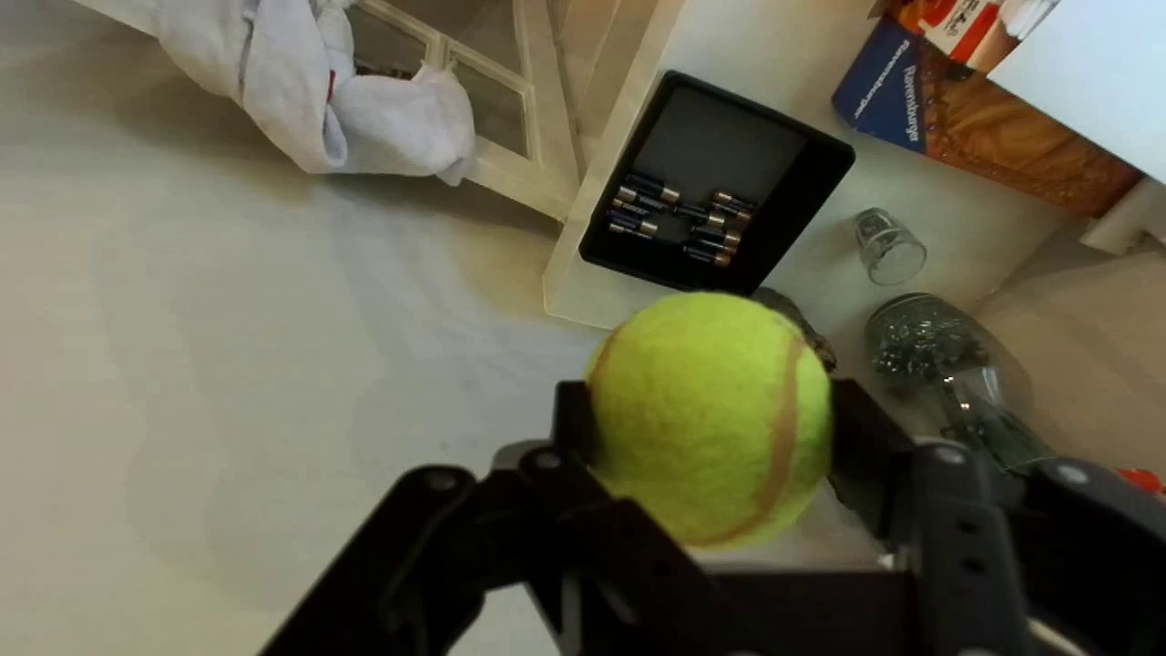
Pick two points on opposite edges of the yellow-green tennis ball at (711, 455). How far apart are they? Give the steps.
True size ≈ 5.9 cm
Edge pixels: (702, 293), (717, 549)
Size in pixels = √((717 - 702)² + (549 - 293)²) = 256 px
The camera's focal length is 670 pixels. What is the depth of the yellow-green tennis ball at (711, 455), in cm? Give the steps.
Distance = focal length × true size / size in pixels = 670 × 5.9 / 256 = 15.4 cm
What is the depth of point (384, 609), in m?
0.086
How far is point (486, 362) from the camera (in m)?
0.583
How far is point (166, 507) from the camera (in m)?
0.399
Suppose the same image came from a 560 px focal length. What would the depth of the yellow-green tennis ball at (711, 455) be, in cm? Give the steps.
Distance = focal length × true size / size in pixels = 560 × 5.9 / 256 = 12.9 cm
